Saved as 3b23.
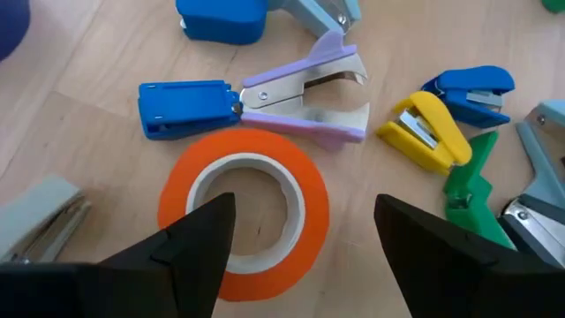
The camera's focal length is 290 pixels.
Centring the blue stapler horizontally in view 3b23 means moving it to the right.
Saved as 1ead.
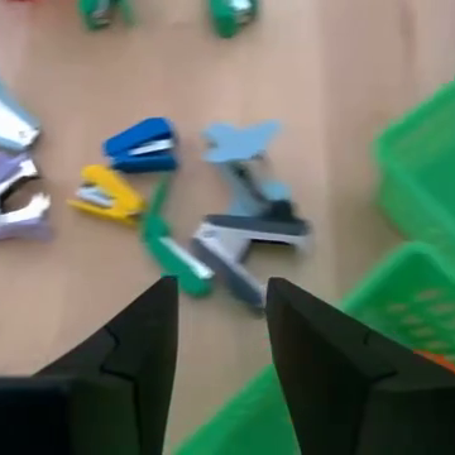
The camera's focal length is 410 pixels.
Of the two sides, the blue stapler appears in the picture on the left.
